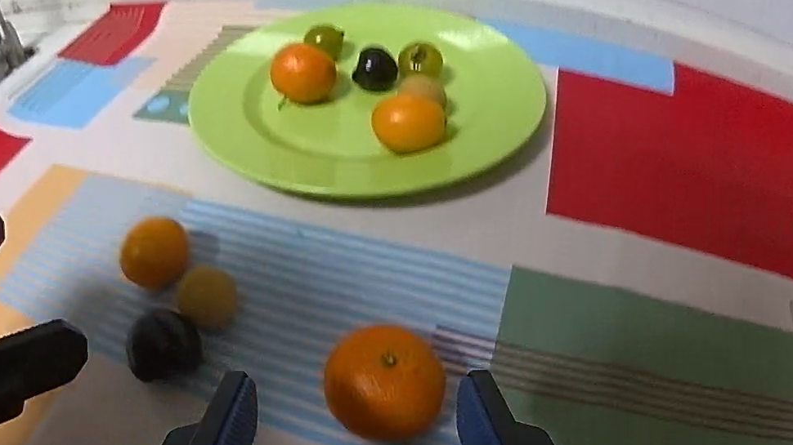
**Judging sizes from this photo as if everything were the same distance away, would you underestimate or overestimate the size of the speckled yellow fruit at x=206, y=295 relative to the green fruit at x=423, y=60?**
overestimate

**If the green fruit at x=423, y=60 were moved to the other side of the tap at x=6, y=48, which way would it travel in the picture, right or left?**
left

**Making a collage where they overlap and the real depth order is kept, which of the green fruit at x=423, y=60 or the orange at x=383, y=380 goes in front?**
the orange

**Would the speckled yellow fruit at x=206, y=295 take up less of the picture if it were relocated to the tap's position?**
yes

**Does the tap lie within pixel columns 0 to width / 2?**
yes

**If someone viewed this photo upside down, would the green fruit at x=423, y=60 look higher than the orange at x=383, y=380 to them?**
no

